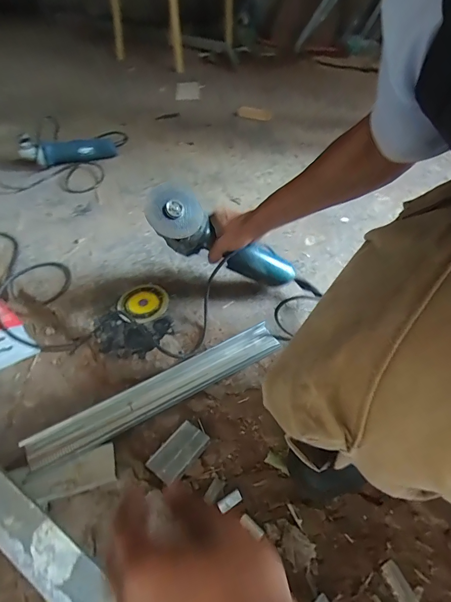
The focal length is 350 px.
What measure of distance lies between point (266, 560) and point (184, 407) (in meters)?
0.392

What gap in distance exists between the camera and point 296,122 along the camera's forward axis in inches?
48.67

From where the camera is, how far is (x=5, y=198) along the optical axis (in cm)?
93.6

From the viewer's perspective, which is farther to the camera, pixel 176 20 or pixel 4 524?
pixel 176 20

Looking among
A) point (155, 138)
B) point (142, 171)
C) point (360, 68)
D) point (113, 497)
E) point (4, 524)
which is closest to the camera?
point (4, 524)

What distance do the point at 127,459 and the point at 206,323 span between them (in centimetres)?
25.1

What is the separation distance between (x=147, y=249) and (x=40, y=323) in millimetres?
264

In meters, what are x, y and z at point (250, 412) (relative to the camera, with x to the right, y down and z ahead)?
(0.040, 0.180, 0.574)

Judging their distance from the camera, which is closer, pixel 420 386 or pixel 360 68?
pixel 420 386

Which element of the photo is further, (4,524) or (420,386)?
(4,524)

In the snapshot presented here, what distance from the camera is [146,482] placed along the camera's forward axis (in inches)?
19.72

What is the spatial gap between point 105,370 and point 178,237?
0.254 metres

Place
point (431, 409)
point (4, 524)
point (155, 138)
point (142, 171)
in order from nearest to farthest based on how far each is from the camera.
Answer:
point (431, 409)
point (4, 524)
point (142, 171)
point (155, 138)

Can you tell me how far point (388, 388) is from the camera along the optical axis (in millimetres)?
147

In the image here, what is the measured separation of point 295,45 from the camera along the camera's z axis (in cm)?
204.8

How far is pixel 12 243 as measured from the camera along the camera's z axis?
0.809 metres

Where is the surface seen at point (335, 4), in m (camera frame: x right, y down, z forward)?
(0.552, -1.478, 1.767)

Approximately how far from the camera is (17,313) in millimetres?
701

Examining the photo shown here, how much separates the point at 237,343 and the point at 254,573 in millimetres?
425

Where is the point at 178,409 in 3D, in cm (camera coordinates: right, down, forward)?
(-7.6, 17.6, 57.4)

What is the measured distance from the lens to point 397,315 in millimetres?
149

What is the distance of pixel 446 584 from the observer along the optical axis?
0.433 m

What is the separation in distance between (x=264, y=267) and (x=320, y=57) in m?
1.738
